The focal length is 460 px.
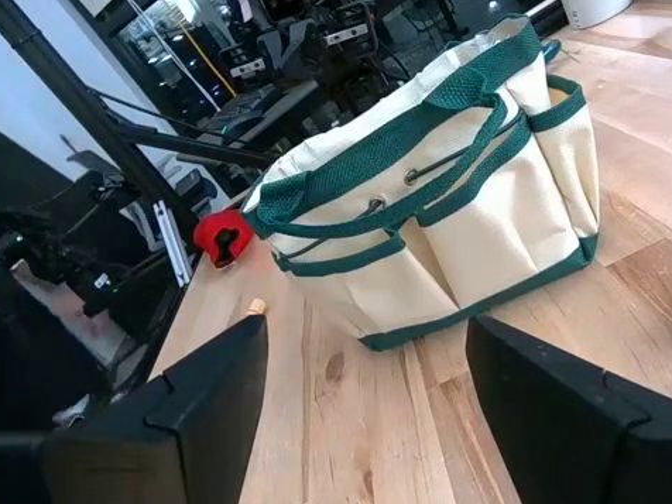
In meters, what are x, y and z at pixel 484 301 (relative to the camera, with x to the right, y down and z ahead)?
(0.099, 0.033, 0.304)

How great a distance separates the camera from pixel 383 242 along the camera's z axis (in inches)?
10.17

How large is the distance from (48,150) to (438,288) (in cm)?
386.9

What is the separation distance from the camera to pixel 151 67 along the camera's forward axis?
3.492 metres

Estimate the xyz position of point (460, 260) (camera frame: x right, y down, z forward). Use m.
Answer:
(0.074, 0.005, 0.272)

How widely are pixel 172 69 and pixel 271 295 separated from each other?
3512mm

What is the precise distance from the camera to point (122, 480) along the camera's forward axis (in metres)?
0.045

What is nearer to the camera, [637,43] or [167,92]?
[637,43]

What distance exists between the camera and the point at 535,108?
24.9cm

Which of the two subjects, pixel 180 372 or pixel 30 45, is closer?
pixel 180 372

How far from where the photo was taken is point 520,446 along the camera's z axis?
0.274 ft

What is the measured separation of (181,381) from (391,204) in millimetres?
193

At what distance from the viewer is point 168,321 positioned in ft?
2.051

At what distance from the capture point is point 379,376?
32.4 cm

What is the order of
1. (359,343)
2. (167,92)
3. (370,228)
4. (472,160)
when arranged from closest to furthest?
(472,160) → (370,228) → (359,343) → (167,92)

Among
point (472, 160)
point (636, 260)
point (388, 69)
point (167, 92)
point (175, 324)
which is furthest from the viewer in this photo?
point (167, 92)

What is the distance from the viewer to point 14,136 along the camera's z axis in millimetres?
3238

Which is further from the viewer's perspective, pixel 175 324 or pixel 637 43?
pixel 175 324

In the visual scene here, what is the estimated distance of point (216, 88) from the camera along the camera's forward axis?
3482 millimetres

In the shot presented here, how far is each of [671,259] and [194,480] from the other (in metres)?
0.294

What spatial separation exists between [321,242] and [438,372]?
11.5 centimetres

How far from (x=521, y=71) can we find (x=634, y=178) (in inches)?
6.02

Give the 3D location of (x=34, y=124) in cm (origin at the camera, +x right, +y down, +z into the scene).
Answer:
(-219.8, -92.6, 328.6)
